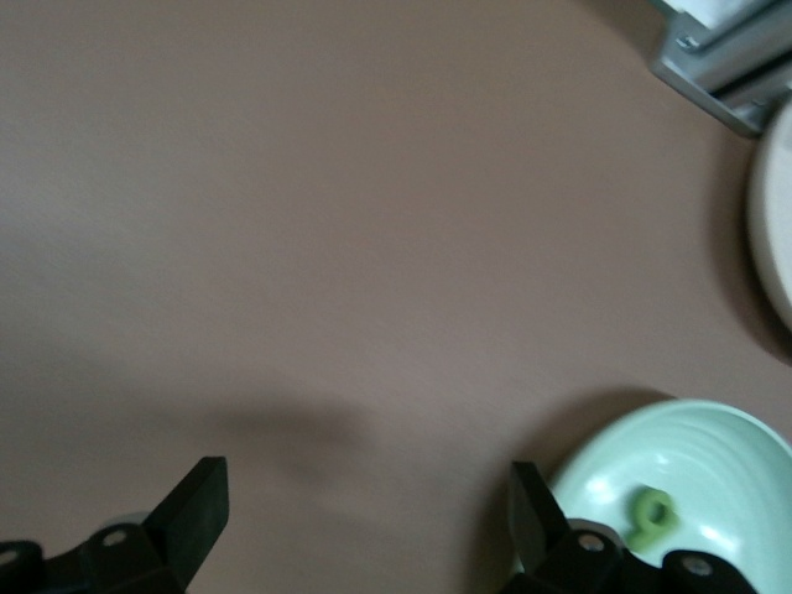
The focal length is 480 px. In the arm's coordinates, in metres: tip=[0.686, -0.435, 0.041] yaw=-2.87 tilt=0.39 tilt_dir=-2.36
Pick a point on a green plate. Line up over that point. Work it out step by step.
Green plate: at (722, 464)
Going straight down, the gripper lands at: (340, 456)
Gap right in the image ≈ 0.205 m
Gap up in the image ≈ -0.021 m
Image right, in the arm's axes = (cos(yaw), sin(yaw)) = (cos(-2.87), sin(-2.87)) = (-0.963, -0.268)
Image up, in the arm's axes = (-sin(yaw), cos(yaw)) = (0.268, -0.963)
Move = gap right × image right + gap up × image up = 0.205 × (-0.963, -0.268) + (-0.021) × (0.268, -0.963) = (-0.203, -0.035) m
New position = tip + move = (0.686, -0.435) + (-0.203, -0.035) = (0.483, -0.470) m
Distance to move = √((-0.203)² + (-0.035)²) = 0.206 m
Lined up before the move (within 0.02 m)? 0.206 ≥ 0.02, so no
